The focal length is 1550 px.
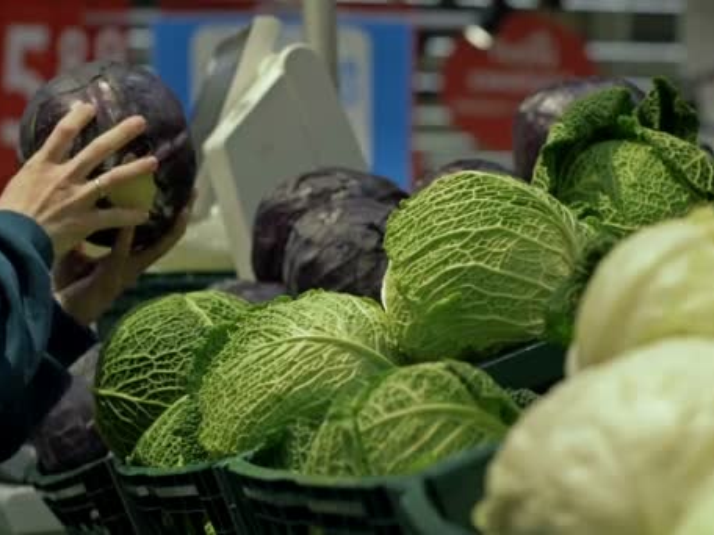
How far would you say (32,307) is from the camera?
7.65 ft

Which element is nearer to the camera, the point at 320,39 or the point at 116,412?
the point at 116,412

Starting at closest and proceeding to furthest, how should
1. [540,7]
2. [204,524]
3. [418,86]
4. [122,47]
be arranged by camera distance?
[204,524], [122,47], [540,7], [418,86]

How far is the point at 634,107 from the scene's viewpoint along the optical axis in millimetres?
2503

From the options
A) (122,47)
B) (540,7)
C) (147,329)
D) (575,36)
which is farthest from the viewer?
(540,7)

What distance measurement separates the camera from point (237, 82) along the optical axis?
373cm

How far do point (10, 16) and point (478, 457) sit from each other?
251 inches

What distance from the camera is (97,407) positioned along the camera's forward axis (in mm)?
2472

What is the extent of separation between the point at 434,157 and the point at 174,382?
17.2 metres

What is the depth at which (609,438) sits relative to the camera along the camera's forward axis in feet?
3.37

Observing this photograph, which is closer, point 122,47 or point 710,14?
point 122,47

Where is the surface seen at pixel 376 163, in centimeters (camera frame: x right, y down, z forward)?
(6, -34, 514)

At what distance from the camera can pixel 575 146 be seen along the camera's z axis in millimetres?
2231

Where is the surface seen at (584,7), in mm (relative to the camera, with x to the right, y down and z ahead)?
(2247, -2572, 15314)

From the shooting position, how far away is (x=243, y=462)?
1.72 metres

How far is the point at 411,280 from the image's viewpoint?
1.96 m

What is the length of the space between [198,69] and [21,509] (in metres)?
2.12

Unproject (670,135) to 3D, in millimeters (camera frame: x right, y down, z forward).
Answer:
(460, -194, 2272)

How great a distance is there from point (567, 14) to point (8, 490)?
1278 cm

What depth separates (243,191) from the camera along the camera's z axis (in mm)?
3499

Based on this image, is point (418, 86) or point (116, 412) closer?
point (116, 412)

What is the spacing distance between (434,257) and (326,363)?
19cm

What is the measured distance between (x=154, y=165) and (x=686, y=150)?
95cm
